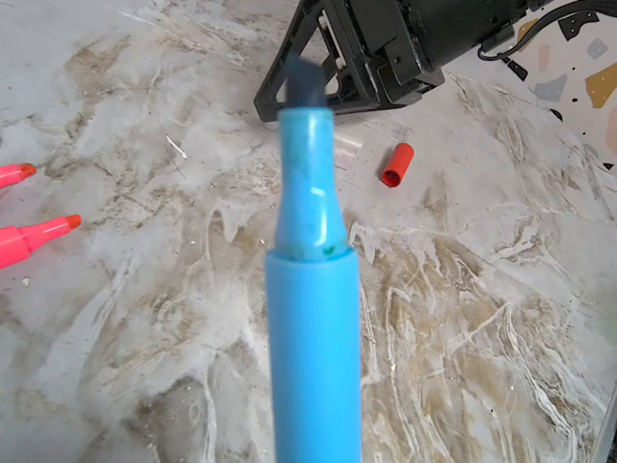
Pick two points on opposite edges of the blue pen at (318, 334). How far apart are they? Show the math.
True span ≈ 1.4 cm
Edges: (269, 336), (359, 334)
Apparent span = √((359 - 269)² + (336 - 334)²) = 90 px
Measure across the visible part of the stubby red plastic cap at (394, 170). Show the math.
True span ≈ 3.7 cm
Edges: (387, 185), (408, 144)
Apparent span = √((408 - 387)² + (185 - 144)²) = 46 px
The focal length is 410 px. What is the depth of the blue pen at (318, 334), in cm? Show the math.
Depth = focal length · true span / apparent span = 410 · 1.4 / 90 = 6.4 cm
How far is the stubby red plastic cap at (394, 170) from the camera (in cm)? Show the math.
Depth = focal length · true span / apparent span = 410 · 3.7 / 46 = 33.0 cm
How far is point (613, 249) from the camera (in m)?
0.429
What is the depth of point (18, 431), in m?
0.156
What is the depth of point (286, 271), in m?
0.060
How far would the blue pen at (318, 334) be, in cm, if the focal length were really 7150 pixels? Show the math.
Depth = focal length · true span / apparent span = 7150 · 1.4 / 90 = 111.2 cm
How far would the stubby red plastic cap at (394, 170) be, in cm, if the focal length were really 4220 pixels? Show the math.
Depth = focal length · true span / apparent span = 4220 · 3.7 / 46 = 339.4 cm
